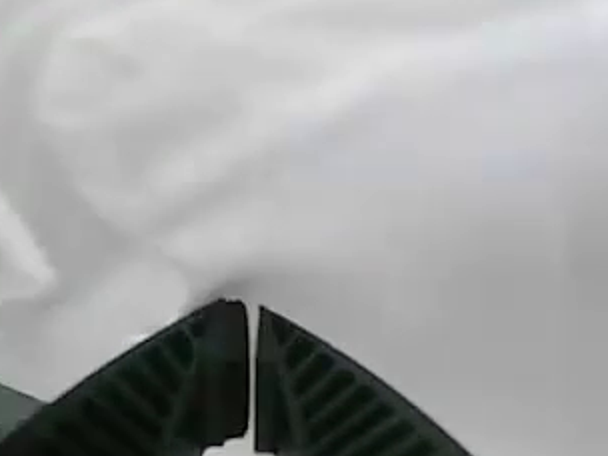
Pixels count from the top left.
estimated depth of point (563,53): 13.7 cm
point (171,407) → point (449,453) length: 3.3 cm
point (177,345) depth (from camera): 12.1 cm
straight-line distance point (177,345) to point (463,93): 5.8 cm
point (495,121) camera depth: 14.0 cm
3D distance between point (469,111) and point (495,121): 0.4 cm
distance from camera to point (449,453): 10.0 cm
